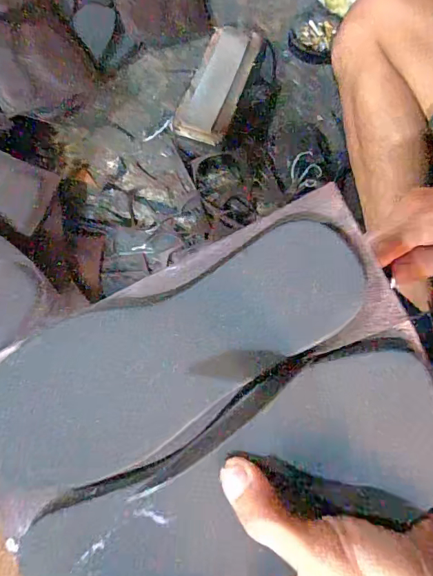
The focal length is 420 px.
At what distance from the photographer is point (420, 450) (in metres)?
0.246

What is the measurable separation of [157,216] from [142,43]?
1.084ft

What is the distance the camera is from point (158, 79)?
2.179ft

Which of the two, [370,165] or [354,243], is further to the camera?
[370,165]

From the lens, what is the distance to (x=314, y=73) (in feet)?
2.149

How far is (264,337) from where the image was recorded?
247 millimetres

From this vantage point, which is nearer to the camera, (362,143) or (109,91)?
(362,143)

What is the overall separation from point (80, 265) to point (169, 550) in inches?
16.40

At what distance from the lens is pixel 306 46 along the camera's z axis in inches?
25.93

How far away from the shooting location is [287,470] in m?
0.244

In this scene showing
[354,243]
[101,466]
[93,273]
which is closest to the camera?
[354,243]

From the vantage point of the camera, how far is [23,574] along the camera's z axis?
10.57 inches

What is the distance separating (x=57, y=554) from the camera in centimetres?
26.4

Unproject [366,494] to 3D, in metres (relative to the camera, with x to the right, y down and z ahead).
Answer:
(0.074, 0.096, 0.241)

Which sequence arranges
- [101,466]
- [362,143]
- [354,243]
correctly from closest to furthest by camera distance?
[354,243], [101,466], [362,143]

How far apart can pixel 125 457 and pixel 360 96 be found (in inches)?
15.87

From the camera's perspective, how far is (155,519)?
0.845ft

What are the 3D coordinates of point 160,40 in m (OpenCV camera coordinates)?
(-0.103, -0.460, 0.672)

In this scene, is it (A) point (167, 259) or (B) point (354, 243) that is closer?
(B) point (354, 243)

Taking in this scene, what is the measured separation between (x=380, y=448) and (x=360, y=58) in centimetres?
37.6

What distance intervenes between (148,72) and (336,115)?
33.5cm

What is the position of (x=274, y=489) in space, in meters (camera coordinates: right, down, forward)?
(0.028, 0.094, 0.237)

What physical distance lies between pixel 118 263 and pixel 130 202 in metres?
0.103
